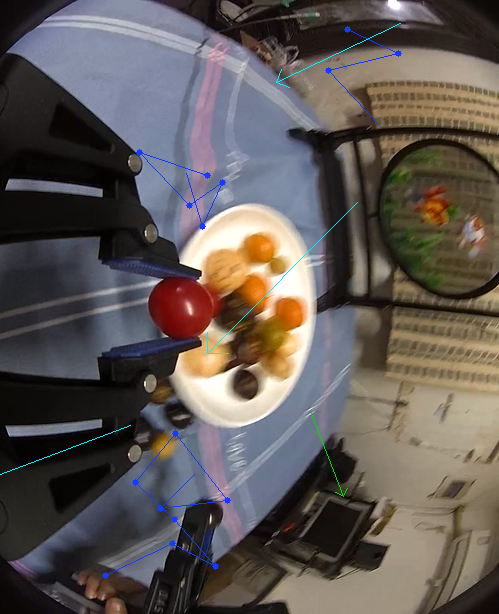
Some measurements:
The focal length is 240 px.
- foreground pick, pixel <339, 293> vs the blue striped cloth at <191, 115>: the blue striped cloth at <191, 115>
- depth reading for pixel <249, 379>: 11 inches
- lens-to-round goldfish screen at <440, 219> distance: 12 inches
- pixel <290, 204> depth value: 14 inches
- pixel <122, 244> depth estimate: 3 inches
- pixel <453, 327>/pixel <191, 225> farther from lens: pixel <453, 327>
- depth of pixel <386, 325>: 40 inches
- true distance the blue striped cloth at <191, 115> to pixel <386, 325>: 44 inches
